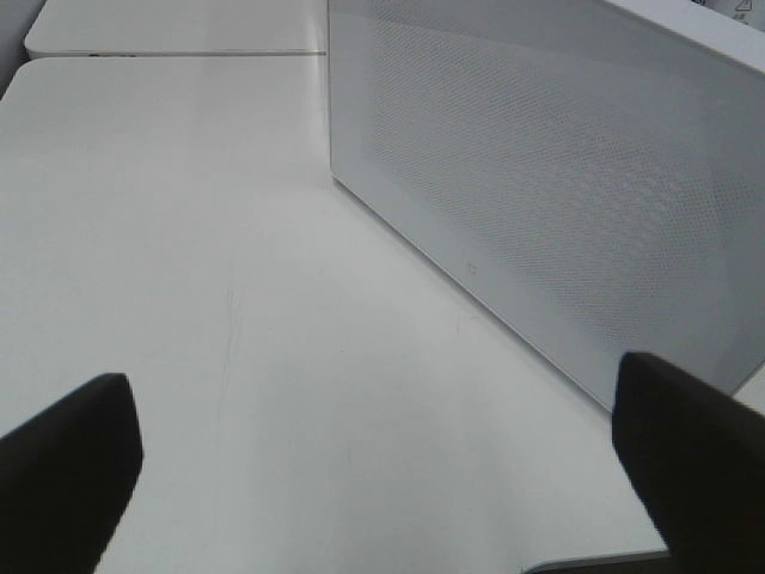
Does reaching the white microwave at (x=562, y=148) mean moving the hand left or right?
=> Right.
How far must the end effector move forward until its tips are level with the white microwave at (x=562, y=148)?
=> 22.7 cm.
